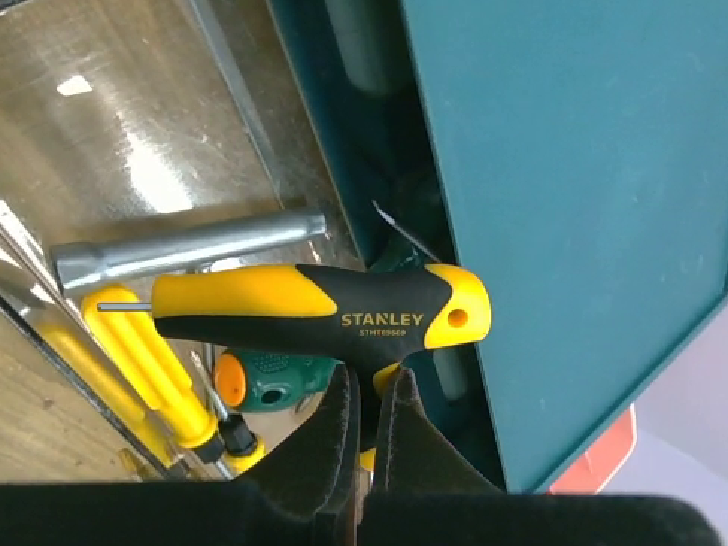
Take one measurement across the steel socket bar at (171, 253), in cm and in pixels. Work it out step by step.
Actual span ≈ 10.2 cm
Endpoints: (57, 271), (330, 229)
Apparent span = sqrt((330 - 57)^2 + (271 - 229)^2) = 276 px
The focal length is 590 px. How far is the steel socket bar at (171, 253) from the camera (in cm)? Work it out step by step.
Distance from the camera = focal length * actual span / apparent span = 590 * 10.2 / 276 = 21.8 cm
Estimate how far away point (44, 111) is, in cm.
24.8
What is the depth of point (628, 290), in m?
0.318
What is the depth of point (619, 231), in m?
0.285
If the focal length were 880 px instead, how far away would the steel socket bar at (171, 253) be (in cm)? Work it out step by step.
Distance from the camera = focal length * actual span / apparent span = 880 * 10.2 / 276 = 32.5 cm
